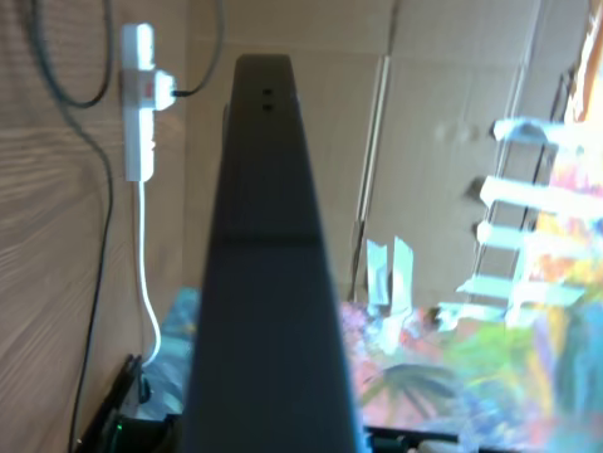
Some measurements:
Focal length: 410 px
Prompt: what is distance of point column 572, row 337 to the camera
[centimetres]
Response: Close to 117.4 centimetres.

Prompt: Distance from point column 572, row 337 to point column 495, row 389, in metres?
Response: Somewhere around 0.247 metres.

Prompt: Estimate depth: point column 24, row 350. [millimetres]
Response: I'd estimate 332 millimetres.

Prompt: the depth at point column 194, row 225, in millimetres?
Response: The depth is 1001 millimetres.

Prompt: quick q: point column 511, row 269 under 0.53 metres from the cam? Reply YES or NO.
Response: NO

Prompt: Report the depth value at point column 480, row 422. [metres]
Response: 1.245 metres from the camera.

